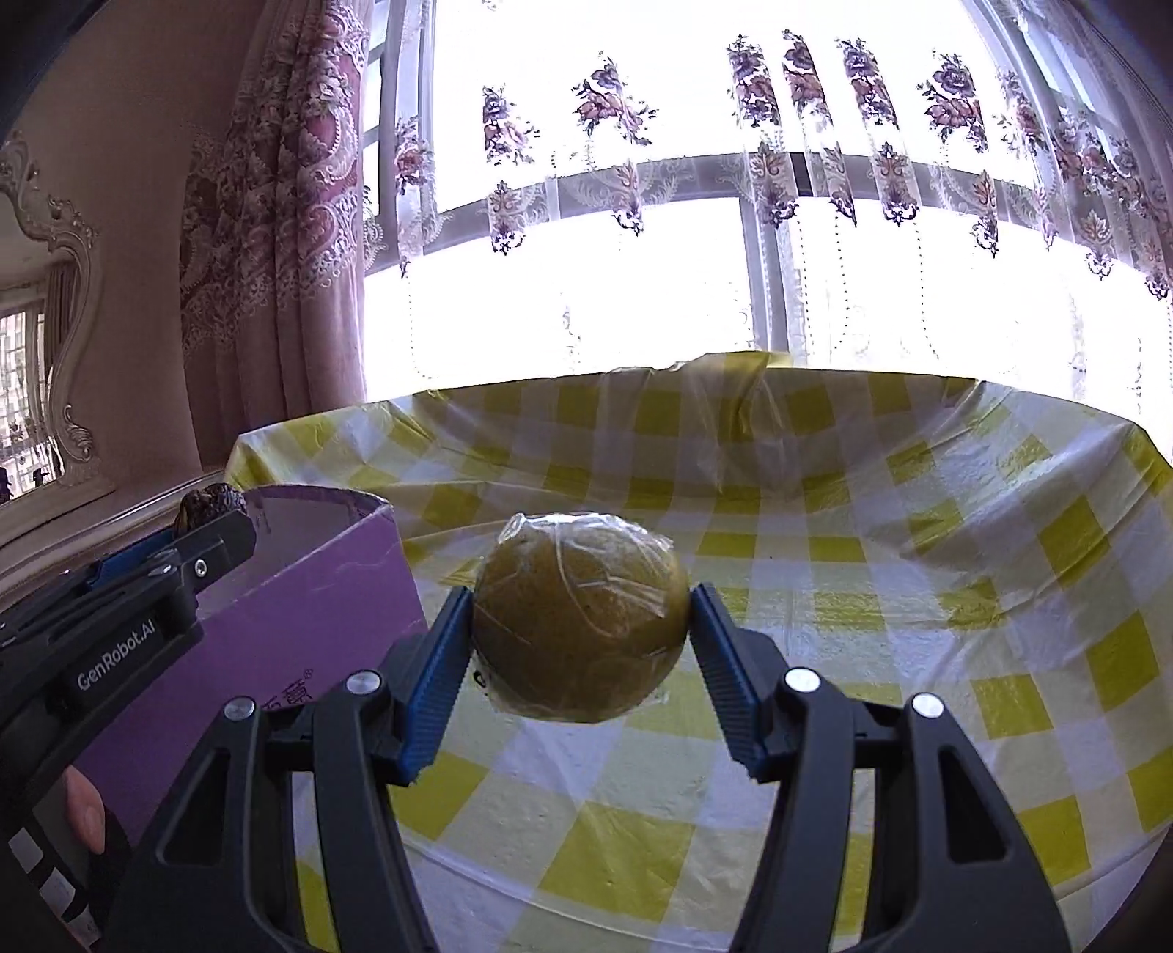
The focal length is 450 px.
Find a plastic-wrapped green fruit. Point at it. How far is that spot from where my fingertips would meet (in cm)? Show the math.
Where the fingertips would meet: pixel (588, 608), depth ≈ 12.9 cm
Plastic-wrapped green fruit: pixel (580, 616), depth ≈ 9.9 cm
Ahead = object depth - fingertip depth = 9.9 - 12.9 = -3.0 cm
Right of the fingertips ≈ -0.2 cm
Down from the fingertips ≈ -0.6 cm
Distance = sqrt(ahead^2 + right^2 + down^2) = sqrt((-3.0)^2 + (-0.2)^2 + (-0.6)^2) = 3.1 cm
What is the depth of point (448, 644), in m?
0.095
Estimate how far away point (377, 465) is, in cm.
54.8
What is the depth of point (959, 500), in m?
0.329
